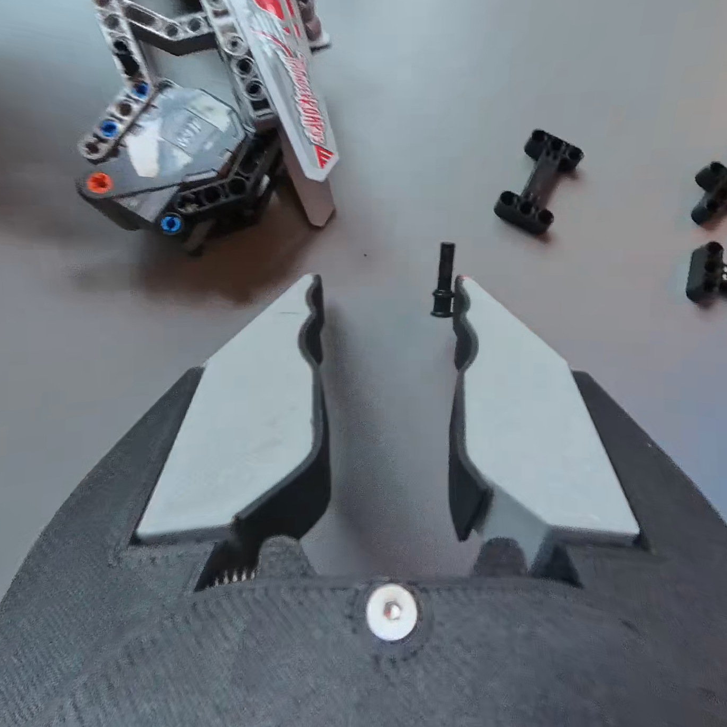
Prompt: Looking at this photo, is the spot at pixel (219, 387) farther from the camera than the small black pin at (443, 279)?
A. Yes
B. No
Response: B

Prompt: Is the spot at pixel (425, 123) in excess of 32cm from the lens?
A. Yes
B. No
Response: B

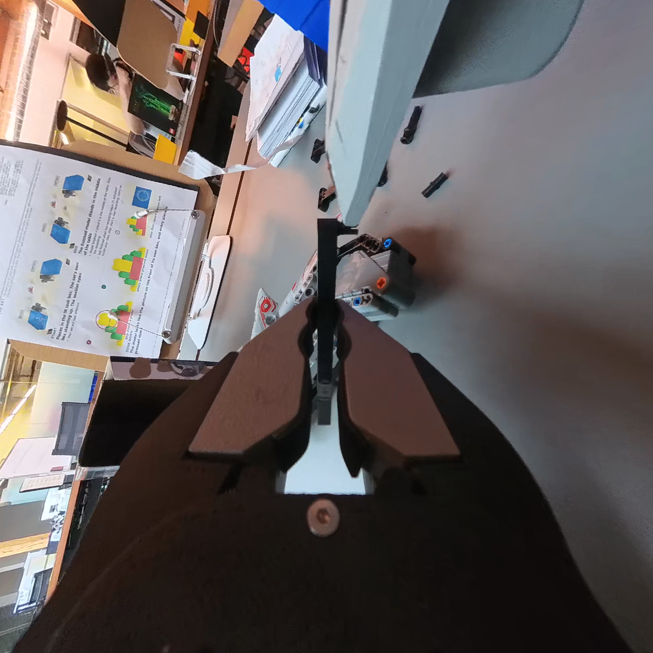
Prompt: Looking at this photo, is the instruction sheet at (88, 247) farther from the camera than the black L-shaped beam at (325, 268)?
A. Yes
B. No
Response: A

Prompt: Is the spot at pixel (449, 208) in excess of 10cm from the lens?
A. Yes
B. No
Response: A

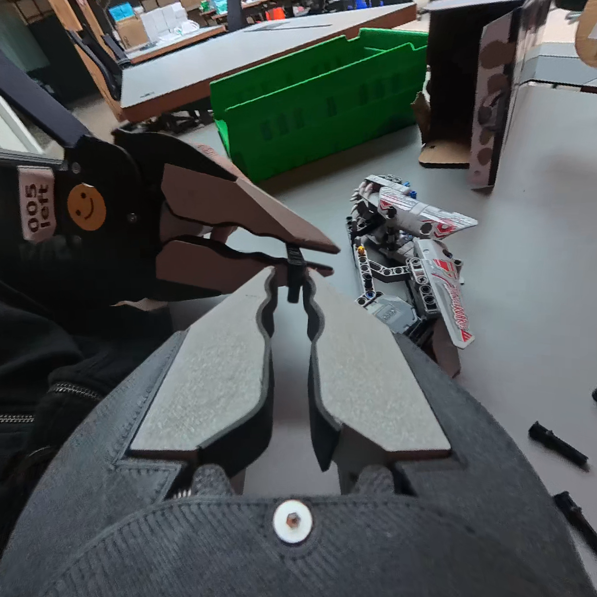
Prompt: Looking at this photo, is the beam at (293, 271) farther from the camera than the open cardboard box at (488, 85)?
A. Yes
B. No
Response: B

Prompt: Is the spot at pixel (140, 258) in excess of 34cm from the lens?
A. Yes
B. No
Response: B

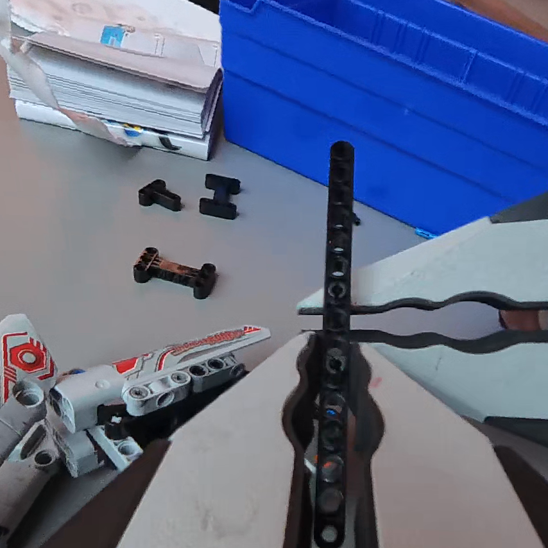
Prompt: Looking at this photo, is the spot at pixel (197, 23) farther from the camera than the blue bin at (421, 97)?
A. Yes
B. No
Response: A

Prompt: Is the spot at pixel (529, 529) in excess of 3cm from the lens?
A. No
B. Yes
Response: B

